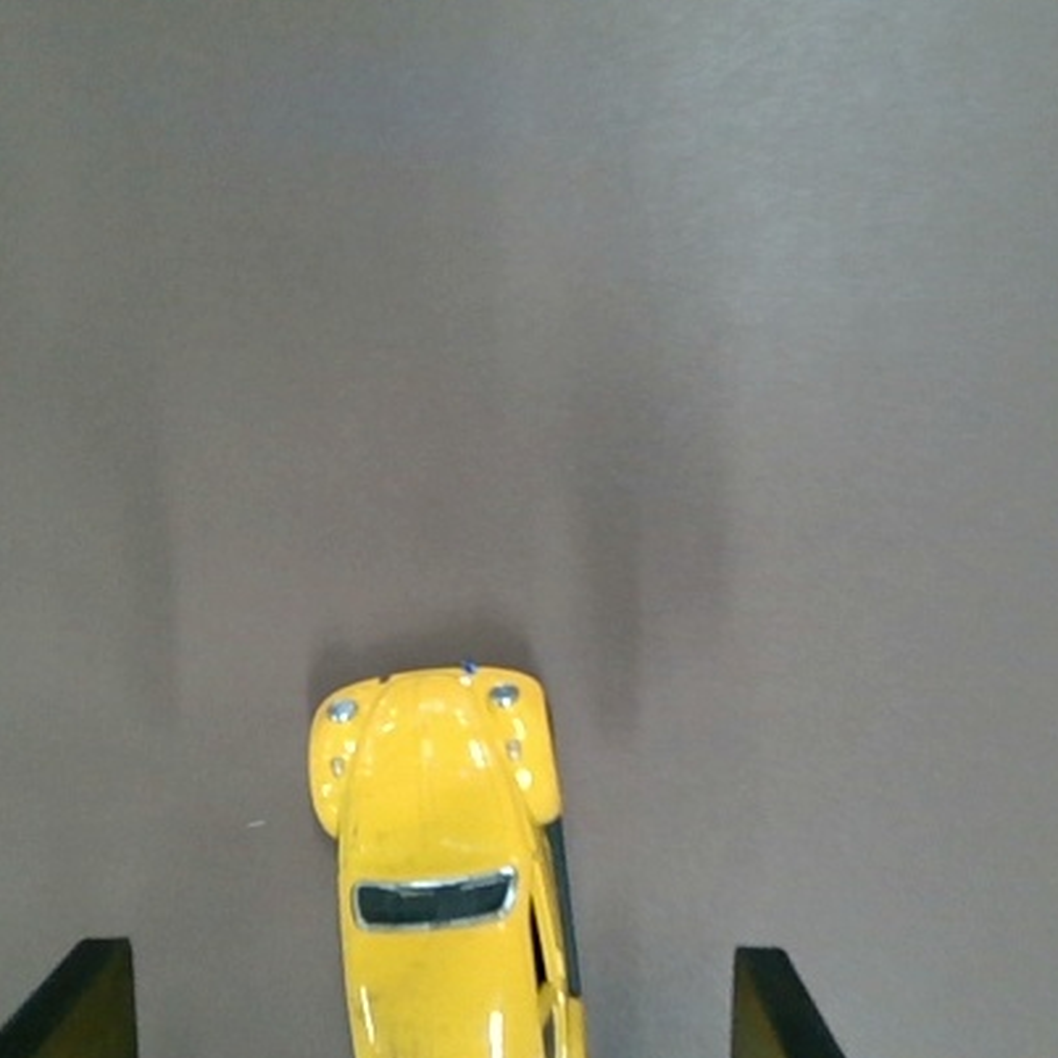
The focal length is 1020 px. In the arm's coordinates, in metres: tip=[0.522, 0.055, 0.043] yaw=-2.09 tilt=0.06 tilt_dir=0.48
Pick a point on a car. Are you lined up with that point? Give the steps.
Car: pixel (435, 782)
Going straight down, the gripper lands at: (450, 931)
Offset right in the image ≈ -0.004 m
Offset up in the image ≈ 0.024 m
Image right, in the arm's axes = (cos(yaw), sin(yaw)) = (cos(-2.09), sin(-2.09)) = (-0.496, -0.868)
Image up, in the arm's axes = (-sin(yaw), cos(yaw)) = (0.868, -0.496)
Move = offset right · image right + offset up · image up = -0.004 · (-0.496, -0.868) + 0.024 · (0.868, -0.496) = (0.023, -0.008) m
Target = tip + move = (0.522, 0.055) + (0.023, -0.008) = (0.545, 0.047) m
Distance to move = √(0.023² + (-0.008)²) = 0.024 m
Lined up (within 0.02 m)? 0.024 ≥ 0.02, so no
